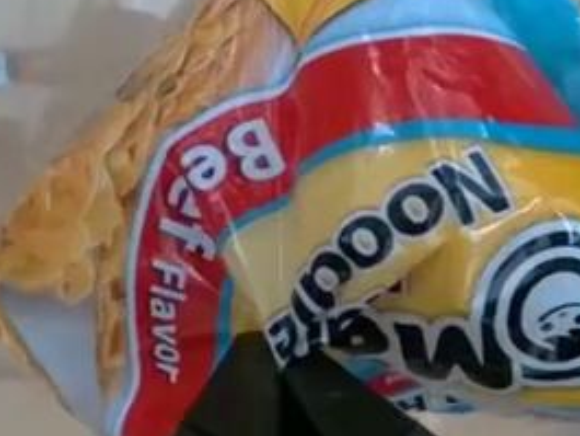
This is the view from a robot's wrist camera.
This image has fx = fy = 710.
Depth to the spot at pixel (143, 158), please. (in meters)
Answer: Close to 0.108 m.
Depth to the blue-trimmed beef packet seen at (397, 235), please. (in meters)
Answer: Close to 0.096 m.
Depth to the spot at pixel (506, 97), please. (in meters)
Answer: Close to 0.102 m.
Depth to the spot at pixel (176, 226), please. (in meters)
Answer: Close to 0.105 m.
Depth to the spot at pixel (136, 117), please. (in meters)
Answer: Close to 0.112 m.
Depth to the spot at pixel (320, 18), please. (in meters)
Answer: Close to 0.103 m.
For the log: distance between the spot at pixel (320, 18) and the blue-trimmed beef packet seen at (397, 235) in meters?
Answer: Just about 0.033 m.
